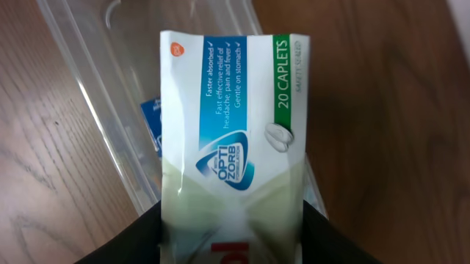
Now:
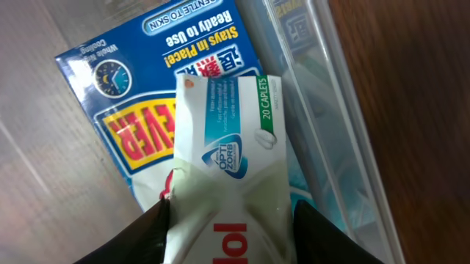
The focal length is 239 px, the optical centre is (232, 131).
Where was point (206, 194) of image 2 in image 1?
moved
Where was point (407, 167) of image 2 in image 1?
[336, 167]
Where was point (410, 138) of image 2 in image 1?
[336, 149]
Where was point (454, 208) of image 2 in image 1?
[365, 192]
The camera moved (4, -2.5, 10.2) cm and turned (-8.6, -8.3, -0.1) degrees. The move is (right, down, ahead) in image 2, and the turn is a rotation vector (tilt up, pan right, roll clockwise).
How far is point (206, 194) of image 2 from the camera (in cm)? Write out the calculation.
In image 1: it moved, so can't triangulate
Estimated depth ≈ 8.7 cm
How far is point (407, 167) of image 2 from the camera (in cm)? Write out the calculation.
In image 1: (336, 167)
Lens distortion: small
Corrected for the turn = (336, 167) rotated by (8.6, 8.3, 0.1) degrees = (379, 132)
Shift in y = 132 − 167 = -35 px
Pixels from centre = 132 − 131 = 1 px
Depth = (focal length × move down − pixels from centre × move ahead) / shift = (239 × (-2.5) − 1 × 10.2) / (-35) = (-597.5 − 10.2) / (-35) = -607.7 / (-35) = 17.4 cm
